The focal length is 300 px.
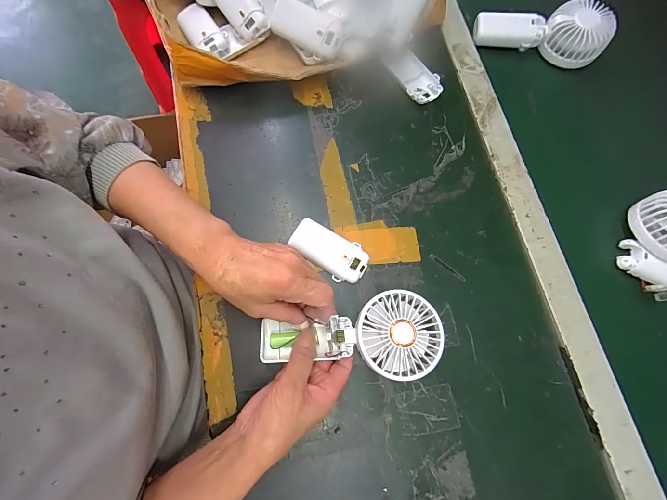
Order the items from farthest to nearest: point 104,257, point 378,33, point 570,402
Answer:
point 378,33
point 570,402
point 104,257

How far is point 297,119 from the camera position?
0.41 meters

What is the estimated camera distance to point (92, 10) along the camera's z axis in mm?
1273

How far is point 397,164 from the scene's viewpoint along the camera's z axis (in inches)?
15.82

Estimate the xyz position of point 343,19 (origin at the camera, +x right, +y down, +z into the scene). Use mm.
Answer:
(12, -296, 390)

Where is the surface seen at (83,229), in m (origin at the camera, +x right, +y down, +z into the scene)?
(-0.189, -0.016, 0.225)

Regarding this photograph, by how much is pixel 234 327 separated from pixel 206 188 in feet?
0.58

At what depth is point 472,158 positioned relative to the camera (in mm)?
408

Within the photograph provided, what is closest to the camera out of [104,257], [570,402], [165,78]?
[104,257]

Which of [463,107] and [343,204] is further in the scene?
[463,107]

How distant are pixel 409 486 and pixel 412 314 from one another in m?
0.17

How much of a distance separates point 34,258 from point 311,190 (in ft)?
0.87

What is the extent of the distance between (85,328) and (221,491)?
0.545 ft

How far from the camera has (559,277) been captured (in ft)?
1.20

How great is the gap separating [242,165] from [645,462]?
0.55 m

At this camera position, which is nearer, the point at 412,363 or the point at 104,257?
the point at 104,257

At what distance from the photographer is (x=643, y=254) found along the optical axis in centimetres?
37.0

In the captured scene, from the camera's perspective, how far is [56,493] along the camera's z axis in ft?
0.59

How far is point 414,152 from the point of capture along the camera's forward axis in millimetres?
405

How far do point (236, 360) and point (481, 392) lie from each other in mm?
274

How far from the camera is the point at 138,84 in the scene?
1.47 metres

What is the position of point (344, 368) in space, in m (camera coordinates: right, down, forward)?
(0.011, 0.121, 0.310)
